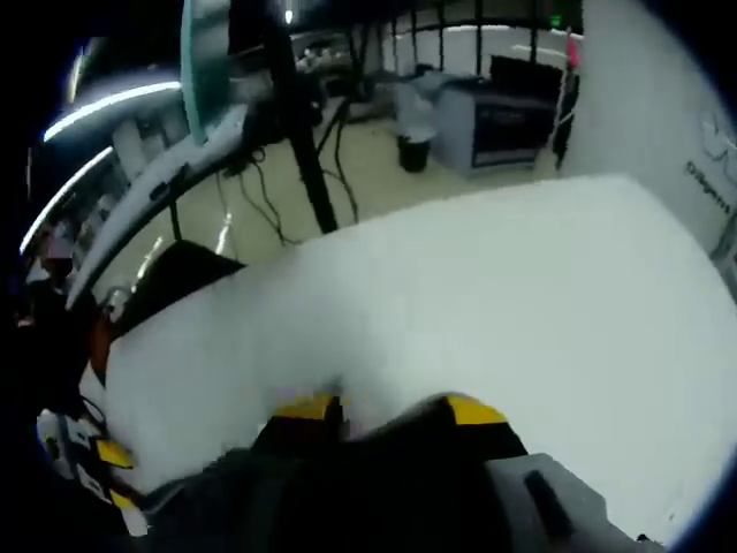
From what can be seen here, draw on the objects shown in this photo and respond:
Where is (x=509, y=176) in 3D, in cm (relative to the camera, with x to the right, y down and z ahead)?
(108.2, -94.4, 173.3)

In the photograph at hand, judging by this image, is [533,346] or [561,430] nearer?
[561,430]

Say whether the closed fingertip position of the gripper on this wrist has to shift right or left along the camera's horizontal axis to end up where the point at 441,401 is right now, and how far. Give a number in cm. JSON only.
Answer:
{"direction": "right", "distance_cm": 2.4}

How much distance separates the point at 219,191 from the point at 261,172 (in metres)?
0.489

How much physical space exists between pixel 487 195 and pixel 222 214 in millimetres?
2124

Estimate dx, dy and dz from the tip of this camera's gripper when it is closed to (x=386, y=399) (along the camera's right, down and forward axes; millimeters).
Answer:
(-9, 14, 13)

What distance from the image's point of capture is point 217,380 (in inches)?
6.06

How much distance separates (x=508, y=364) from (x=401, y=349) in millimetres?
75

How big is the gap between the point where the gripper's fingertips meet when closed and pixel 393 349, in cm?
3.6

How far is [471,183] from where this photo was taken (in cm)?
166.5

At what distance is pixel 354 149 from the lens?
219.7 centimetres

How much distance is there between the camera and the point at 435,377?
0.479 ft

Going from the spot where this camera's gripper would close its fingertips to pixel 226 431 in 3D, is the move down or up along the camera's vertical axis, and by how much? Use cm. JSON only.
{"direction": "down", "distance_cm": 5.1}

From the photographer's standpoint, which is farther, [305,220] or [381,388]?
[305,220]

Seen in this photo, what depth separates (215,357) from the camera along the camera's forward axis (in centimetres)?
16.7

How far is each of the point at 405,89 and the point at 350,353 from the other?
2.231m

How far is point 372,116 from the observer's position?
2547 millimetres

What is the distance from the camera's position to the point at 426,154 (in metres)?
1.699

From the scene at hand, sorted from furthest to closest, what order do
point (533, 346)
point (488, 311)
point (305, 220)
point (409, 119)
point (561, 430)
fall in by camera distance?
point (409, 119) > point (305, 220) > point (488, 311) > point (533, 346) > point (561, 430)

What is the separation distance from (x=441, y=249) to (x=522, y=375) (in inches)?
5.04

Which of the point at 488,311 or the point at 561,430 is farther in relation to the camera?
the point at 488,311

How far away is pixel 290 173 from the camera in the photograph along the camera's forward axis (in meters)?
1.872

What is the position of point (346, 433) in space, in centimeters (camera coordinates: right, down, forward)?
(-2.2, 8.9, 12.8)

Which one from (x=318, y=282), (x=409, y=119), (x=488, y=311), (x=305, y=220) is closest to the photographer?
(x=488, y=311)

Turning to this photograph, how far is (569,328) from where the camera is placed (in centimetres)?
15.1

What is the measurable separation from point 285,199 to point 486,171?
5.233 ft

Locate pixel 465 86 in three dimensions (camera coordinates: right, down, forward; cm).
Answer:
(59.2, -143.0, 123.1)
